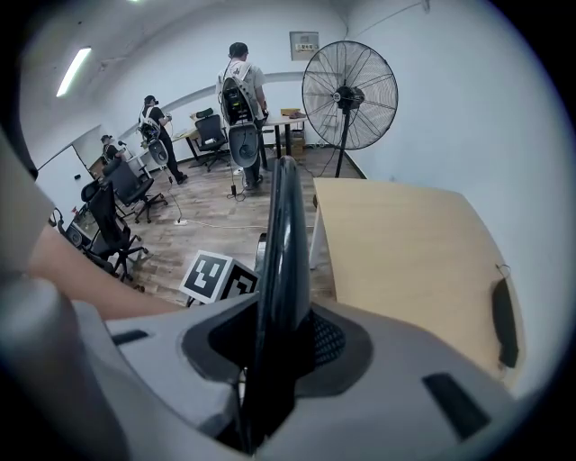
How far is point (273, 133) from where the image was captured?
2.532 metres

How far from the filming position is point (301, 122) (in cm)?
226.2

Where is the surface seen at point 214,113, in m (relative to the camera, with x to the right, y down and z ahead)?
(-1.372, -2.437, 2.173)

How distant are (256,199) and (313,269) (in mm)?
1099

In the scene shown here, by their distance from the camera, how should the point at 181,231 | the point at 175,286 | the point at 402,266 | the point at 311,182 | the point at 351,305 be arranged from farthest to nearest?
the point at 311,182 > the point at 181,231 > the point at 175,286 > the point at 402,266 > the point at 351,305

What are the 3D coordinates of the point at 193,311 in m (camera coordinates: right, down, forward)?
(-0.052, 0.050, 0.066)

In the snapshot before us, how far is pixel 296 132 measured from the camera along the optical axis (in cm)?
231.0

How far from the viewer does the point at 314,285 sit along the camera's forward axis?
979 mm

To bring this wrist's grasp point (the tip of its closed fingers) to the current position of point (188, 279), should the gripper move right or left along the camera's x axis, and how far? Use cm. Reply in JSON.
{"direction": "left", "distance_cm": 11.3}

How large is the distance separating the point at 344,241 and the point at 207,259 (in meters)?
0.316

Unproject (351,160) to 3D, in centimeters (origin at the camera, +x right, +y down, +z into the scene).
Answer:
(126.9, -122.6, 209.7)

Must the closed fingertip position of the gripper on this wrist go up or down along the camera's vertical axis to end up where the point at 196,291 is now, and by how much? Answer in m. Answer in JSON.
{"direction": "down", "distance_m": 0.023}

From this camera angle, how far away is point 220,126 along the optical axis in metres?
2.304

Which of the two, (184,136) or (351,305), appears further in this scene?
(184,136)

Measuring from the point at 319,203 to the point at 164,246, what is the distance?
1778 millimetres

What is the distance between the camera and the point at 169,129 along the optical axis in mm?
2214

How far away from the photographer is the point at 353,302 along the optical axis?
0.246 metres

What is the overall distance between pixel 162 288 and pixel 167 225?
0.906m

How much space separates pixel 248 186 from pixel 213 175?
3.401 ft

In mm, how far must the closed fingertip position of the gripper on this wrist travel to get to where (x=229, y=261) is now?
81

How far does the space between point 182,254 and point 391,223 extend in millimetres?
1671

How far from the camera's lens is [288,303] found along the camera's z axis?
64mm

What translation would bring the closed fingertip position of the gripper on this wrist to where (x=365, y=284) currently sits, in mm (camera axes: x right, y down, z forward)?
(201, 70, 159)

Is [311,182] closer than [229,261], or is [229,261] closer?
[229,261]

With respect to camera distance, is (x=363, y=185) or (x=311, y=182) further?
(x=311, y=182)

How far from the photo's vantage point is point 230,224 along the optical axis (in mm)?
1443

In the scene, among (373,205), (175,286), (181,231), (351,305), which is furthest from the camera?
(181,231)
